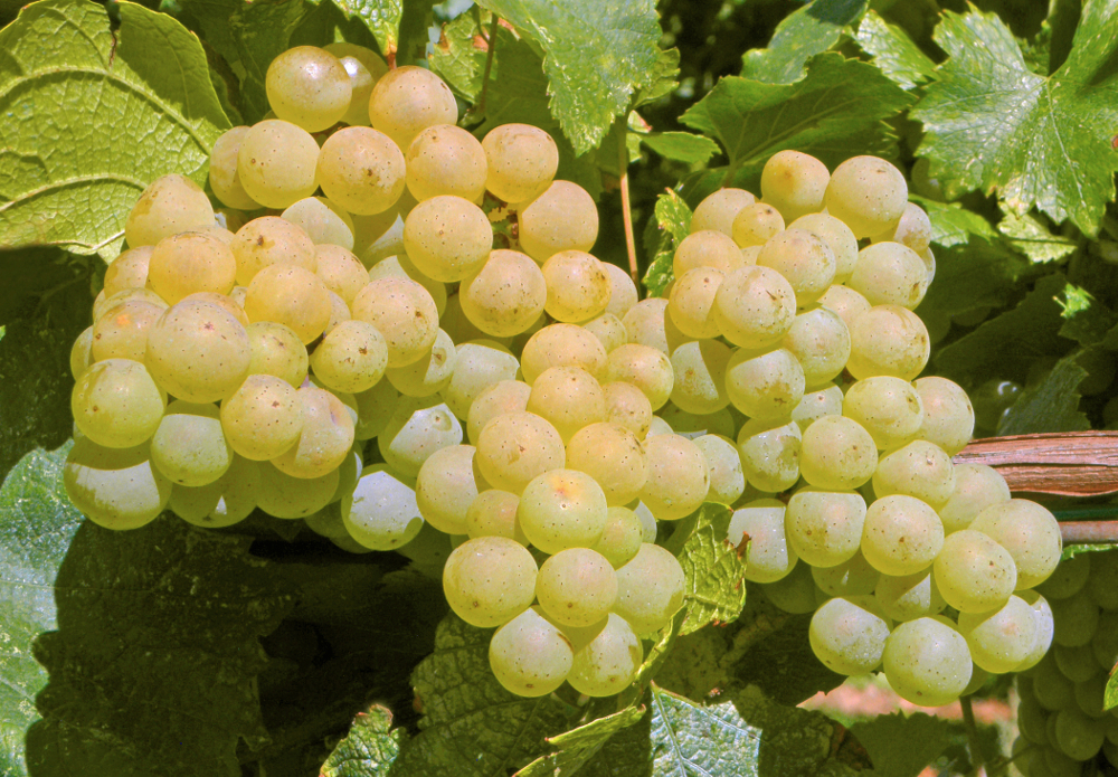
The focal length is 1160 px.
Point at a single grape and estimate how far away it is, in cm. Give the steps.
Location: (490, 580)
Edges: (446, 596), (534, 565)
Size in pixels = √((534 − 446)² + (596 − 565)²) = 93 px
Physical size ≈ 1.5 cm
Depth = focal length × physical size ÷ size in pixels = 1160 × 1.5 ÷ 93 = 18.7 cm
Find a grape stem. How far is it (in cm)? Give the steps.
Location: (626, 201)
Edges: (619, 119), (637, 288)
Size in pixels = √((637 − 619)² + (288 − 119)²) = 170 px
Physical size ≈ 3.7 cm
Depth = focal length × physical size ÷ size in pixels = 1160 × 3.7 ÷ 170 = 25.2 cm
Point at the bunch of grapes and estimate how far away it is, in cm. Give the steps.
Location: (555, 386)
Edges: (112, 265), (1058, 533)
Size in pixels = √((1058 − 112)² + (533 − 265)²) = 983 px
Physical size ≈ 17.1 cm
Depth = focal length × physical size ÷ size in pixels = 1160 × 17.1 ÷ 983 = 20.2 cm
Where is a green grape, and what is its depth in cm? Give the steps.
Location: (114, 484)
Edges: (66, 462), (164, 507)
Size in pixels = √((164 − 66)² + (507 − 462)²) = 108 px
Physical size ≈ 1.7 cm
Depth = focal length × physical size ÷ size in pixels = 1160 × 1.7 ÷ 108 = 18.3 cm
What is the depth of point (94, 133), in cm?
21.6
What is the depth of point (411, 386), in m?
0.199
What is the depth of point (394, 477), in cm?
20.3
